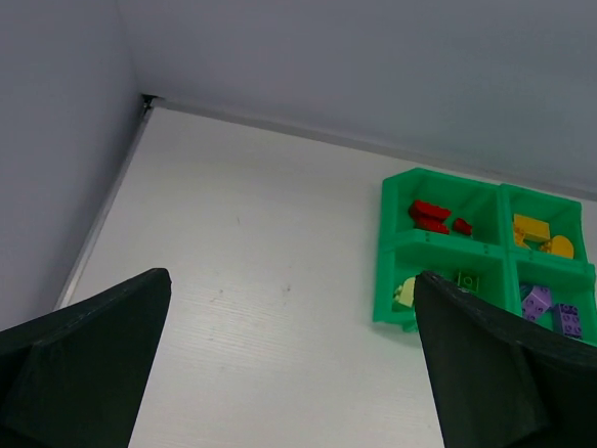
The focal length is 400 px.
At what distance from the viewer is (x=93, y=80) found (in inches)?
22.58

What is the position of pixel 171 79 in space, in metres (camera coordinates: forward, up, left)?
(0.696, 0.250, 0.219)

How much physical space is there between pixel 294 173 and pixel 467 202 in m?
0.294

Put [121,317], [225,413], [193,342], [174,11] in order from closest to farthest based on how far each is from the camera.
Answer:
[121,317] < [225,413] < [193,342] < [174,11]

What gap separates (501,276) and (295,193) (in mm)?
338

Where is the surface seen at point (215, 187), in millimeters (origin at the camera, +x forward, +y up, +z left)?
(662, 60, 136)

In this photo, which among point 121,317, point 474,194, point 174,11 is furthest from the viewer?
point 474,194

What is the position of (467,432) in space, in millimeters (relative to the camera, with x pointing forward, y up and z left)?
(99, -53, -43)

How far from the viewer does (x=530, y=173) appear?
0.749 m

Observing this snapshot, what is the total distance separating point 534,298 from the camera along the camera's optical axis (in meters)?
0.566

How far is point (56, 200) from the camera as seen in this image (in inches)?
21.34

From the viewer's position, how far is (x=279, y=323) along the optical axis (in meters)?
0.565

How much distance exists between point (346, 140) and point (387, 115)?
0.093 meters

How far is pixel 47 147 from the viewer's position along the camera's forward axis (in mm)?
503

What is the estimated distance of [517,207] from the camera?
65.4cm

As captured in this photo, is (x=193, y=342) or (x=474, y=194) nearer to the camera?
(x=193, y=342)

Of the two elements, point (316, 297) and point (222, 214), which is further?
point (222, 214)

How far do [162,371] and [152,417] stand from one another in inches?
2.17

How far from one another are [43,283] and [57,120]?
0.220m

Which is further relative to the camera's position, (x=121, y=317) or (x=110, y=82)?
(x=110, y=82)

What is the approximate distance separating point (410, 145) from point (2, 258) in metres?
0.642

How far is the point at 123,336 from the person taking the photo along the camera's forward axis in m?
0.112

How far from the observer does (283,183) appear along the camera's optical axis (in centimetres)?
68.1
